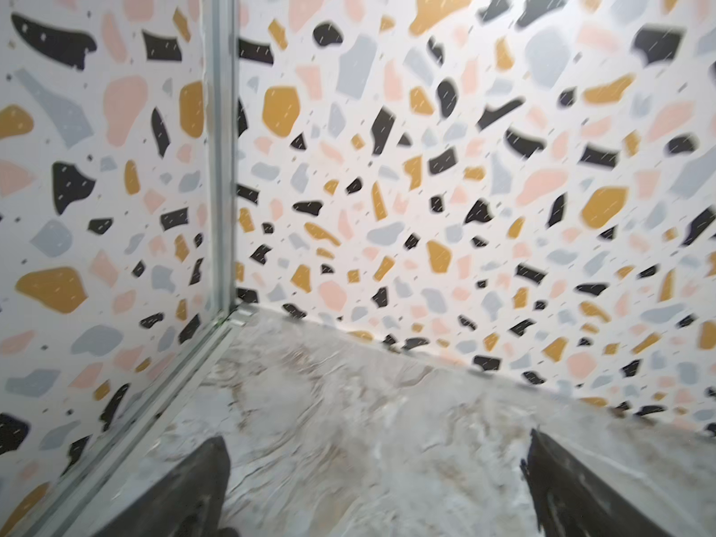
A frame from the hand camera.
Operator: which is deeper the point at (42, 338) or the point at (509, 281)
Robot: The point at (509, 281)
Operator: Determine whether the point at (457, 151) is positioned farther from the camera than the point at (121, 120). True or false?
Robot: True
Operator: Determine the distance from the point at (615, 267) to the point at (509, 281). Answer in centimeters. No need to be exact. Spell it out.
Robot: Seventeen centimetres
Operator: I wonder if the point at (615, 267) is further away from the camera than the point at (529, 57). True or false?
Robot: True
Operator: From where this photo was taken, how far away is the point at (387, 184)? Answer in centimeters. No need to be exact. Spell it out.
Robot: Forty-eight centimetres
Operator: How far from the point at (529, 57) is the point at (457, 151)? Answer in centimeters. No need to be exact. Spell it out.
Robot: Thirteen centimetres
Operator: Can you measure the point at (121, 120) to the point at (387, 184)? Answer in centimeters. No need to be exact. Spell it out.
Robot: Thirty-two centimetres
